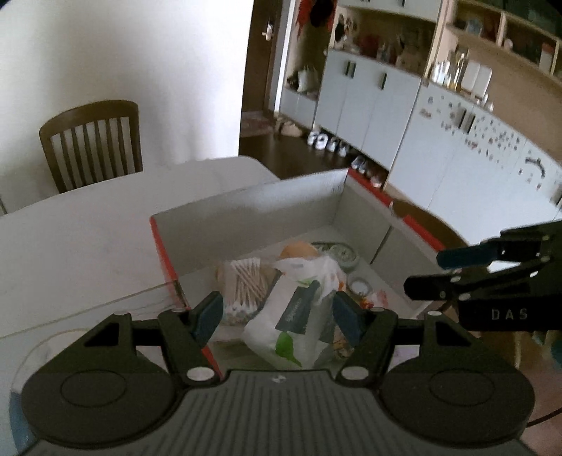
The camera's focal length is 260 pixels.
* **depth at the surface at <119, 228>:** 0.37 meters
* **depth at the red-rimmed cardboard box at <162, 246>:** 0.22 meters
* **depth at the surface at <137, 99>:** 0.89 meters
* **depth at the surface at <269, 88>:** 2.76 meters
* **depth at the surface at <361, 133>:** 2.03 meters
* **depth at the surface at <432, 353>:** 0.06 meters
